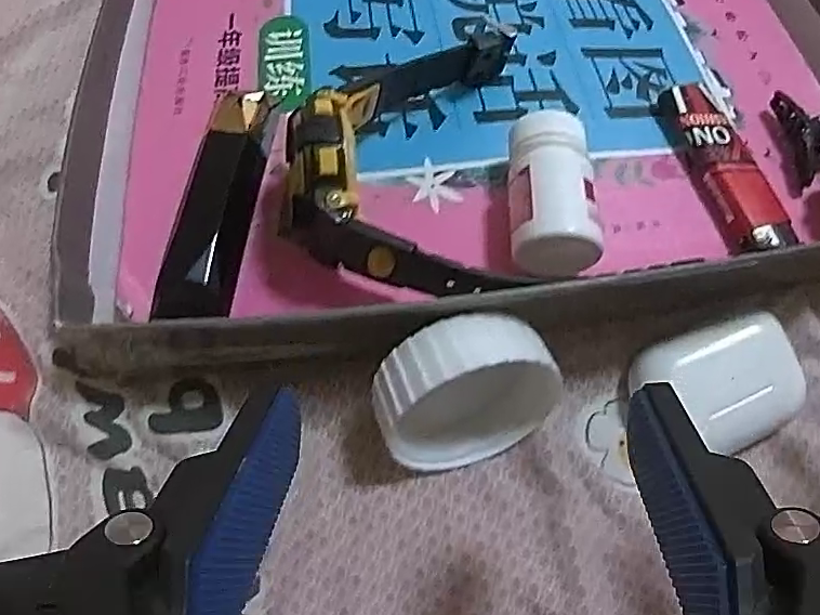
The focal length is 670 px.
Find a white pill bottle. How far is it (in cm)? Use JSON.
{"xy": [554, 197], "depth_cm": 18.9}
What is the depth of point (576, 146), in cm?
20.2
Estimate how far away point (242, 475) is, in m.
0.090
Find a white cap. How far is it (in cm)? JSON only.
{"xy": [464, 389], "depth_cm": 16.2}
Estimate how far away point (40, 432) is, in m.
0.162
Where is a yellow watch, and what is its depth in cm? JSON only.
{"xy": [326, 154], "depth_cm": 17.0}
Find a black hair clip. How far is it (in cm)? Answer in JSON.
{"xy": [805, 133], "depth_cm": 23.5}
